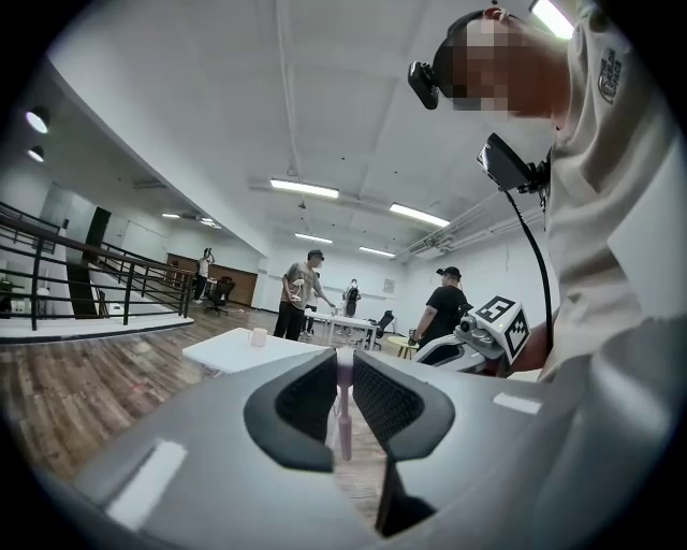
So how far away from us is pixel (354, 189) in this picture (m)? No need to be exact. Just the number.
3.6
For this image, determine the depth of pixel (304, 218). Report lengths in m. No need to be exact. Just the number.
5.1
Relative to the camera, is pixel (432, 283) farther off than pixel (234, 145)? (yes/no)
Yes
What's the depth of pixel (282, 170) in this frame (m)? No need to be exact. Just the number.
3.1
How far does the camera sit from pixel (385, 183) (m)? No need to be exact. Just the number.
3.2
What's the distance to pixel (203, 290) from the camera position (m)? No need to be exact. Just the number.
4.4
